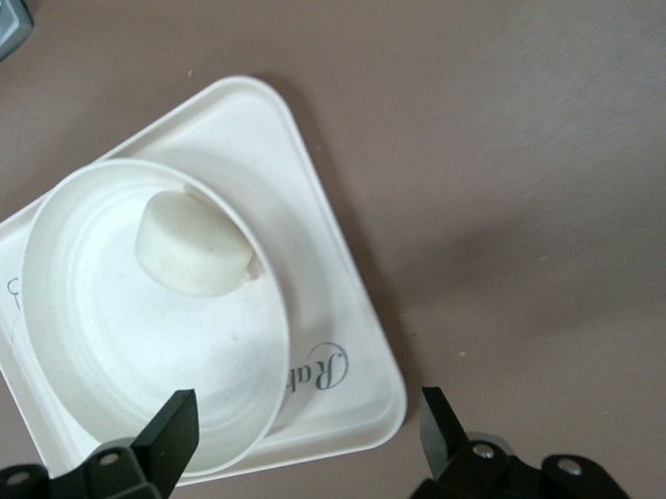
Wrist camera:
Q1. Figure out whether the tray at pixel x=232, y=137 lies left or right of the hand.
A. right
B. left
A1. B. left

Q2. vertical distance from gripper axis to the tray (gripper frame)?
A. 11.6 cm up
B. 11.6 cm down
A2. A. 11.6 cm up

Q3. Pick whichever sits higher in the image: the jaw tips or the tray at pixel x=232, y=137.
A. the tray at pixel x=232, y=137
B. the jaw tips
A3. A. the tray at pixel x=232, y=137

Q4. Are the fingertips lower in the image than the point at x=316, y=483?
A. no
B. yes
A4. A. no

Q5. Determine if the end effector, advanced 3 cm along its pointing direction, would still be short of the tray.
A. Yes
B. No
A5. A. Yes

